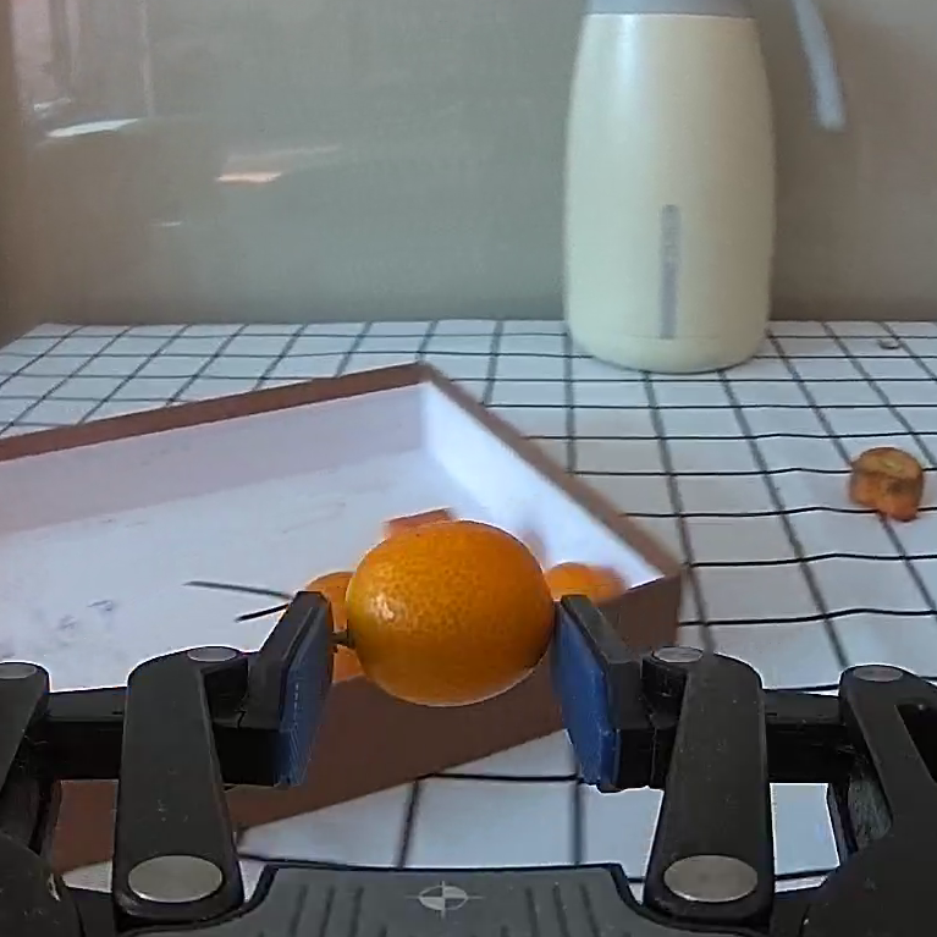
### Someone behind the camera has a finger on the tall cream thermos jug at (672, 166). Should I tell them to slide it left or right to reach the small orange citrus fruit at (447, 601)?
Left.

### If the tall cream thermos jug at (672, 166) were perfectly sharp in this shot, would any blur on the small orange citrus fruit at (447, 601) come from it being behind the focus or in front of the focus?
In front of the focus.

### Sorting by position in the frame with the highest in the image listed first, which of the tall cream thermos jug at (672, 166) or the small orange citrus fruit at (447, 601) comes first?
The tall cream thermos jug.

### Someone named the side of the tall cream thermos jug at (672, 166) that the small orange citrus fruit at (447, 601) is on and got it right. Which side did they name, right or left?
Left.

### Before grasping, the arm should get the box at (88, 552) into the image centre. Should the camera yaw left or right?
Left.

